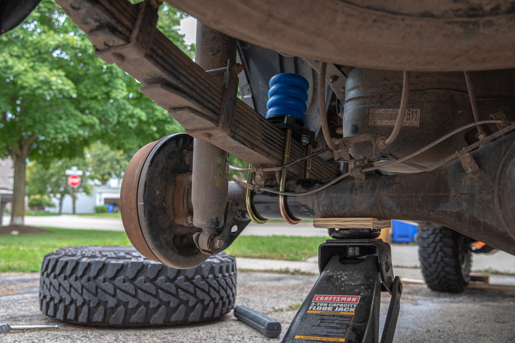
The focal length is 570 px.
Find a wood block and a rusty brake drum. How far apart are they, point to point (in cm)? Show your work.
Wood block: at (351, 223), depth ≈ 117.0 cm
Rusty brake drum: at (168, 204), depth ≈ 128.7 cm
Offset across the image ≈ 39.1 cm
Depth offset = 128.7 − 117.0 = 11.7 cm
Distance = √(offset across the image² + depth offset²) = √(39.1² + 11.7²) = 40.8 cm
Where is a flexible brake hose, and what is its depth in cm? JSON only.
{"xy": [323, 108], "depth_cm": 118.3}
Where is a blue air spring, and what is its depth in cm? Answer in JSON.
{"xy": [277, 112], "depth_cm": 133.2}
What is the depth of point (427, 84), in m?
1.19
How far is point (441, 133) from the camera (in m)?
1.19
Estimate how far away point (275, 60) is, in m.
1.52
